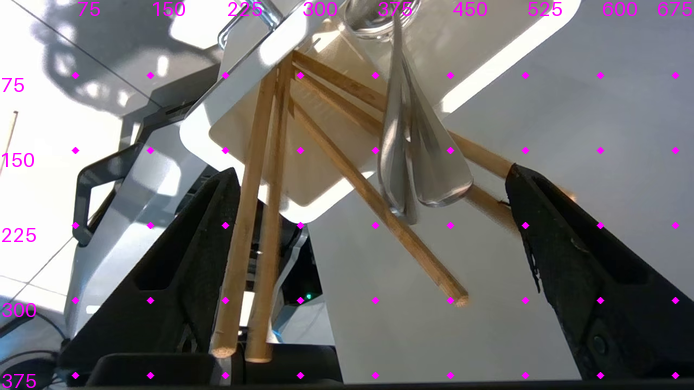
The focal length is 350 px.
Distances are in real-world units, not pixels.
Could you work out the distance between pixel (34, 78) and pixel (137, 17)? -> 22.3 cm
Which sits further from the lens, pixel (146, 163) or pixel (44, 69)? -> pixel (44, 69)
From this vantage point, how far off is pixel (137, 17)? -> 61.5 cm
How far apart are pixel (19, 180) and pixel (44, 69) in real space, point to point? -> 26.8 cm
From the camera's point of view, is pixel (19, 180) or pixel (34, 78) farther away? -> pixel (19, 180)
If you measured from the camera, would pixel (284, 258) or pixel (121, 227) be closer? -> pixel (121, 227)
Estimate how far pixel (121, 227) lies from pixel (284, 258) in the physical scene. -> 29.3 cm
